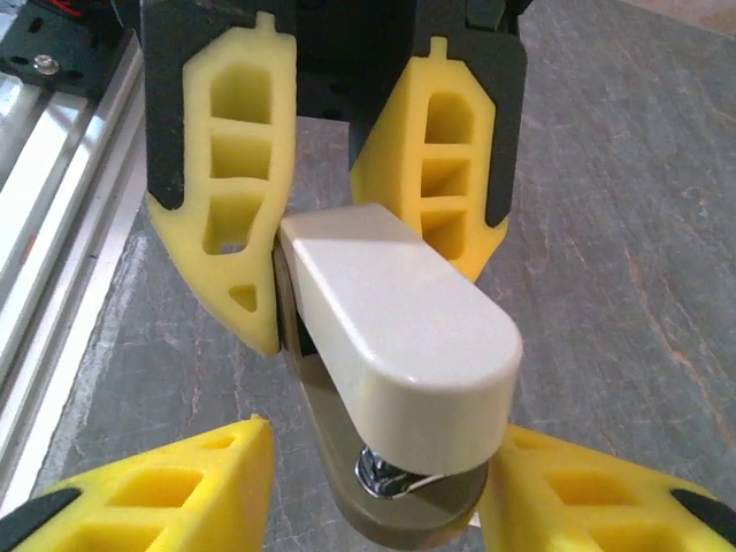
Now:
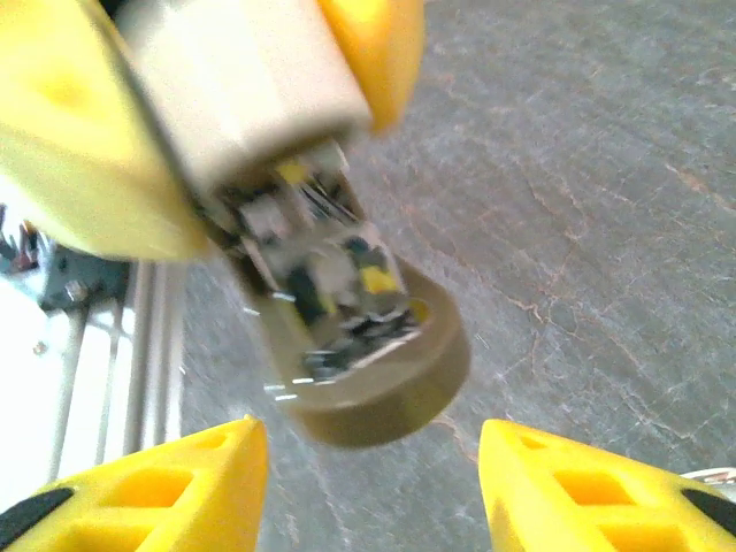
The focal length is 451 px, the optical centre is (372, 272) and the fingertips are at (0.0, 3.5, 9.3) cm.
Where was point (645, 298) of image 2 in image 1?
[555, 346]
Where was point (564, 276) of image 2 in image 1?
[507, 298]
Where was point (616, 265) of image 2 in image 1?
[549, 309]
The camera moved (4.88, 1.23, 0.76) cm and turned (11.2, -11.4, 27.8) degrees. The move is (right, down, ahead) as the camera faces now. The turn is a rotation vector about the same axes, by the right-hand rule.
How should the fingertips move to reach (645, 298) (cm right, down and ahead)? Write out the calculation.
Match in image 1: (555, 346)
Lens distortion: small
Corrected for the turn = (555, 346) rotated by (-11.2, 11.4, -27.8) degrees = (715, 317)
Disparity in x = 715 − 645 = 70 px
Pixels from centre = 715 − 372 = 343 px
Depth = (focal length × move right − pixels from centre × move ahead) / disparity = (451 × 4.88 − 343 × 0.76) / 70 = (2200.88 − 260.68) / 70 = 1940.2 / 70 = 27.7 cm
Right of the camera ≈ 17.0 cm
Down from the camera ≈ 1.6 cm
From the fingertips = (right, down, depth) − fingertips = (17.0, 1.6, 27.7) − (0.0, 3.5, 9.3) = (17.0, -1.9, 18.4) cm
If I closed now, would that point be between the fingertips? no
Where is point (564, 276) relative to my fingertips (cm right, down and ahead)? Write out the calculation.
Match in image 1: (507, 298)
Lens distortion: small
Corrected for the turn = (507, 298) rotated by (-11.2, 11.4, -27.8) degrees = (631, 294)
Disparity in x = 631 − 564 = 67 px
Pixels from centre = 631 − 372 = 259 px
Depth = (focal length × move right − pixels from centre × move ahead) / disparity = (451 × 4.88 − 259 × 0.76) / 67 = (2200.88 − 196.84) / 67 = 2004.04 / 67 = 29.9 cm
Right of the camera = (x − centre x) × depth / focal length = (564 − 372) × 29.9 / 451 = 12.7 cm
Down from the camera = (y − centre y) × depth / focal length = (276 − 272) × 29.9 / 451 = 0.3 cm
From the fingertips = (right, down, depth) − fingertips = (12.7, 0.3, 29.9) − (0.0, 3.5, 9.3) = (12.7, -3.2, 20.6) cm
If I closed now, would that point be between the fingertips? no
